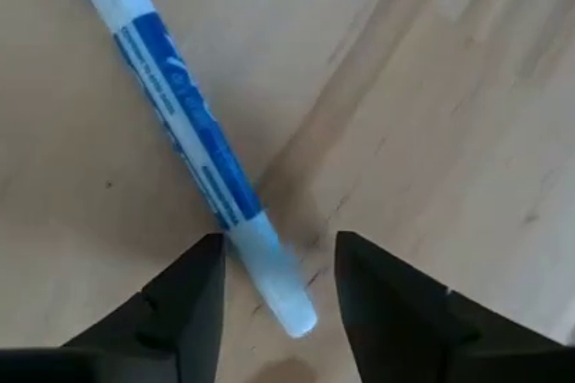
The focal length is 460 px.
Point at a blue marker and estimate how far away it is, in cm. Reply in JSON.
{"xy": [179, 113], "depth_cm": 9.3}
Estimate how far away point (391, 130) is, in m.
0.107
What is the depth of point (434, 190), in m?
0.110
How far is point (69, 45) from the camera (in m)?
0.096
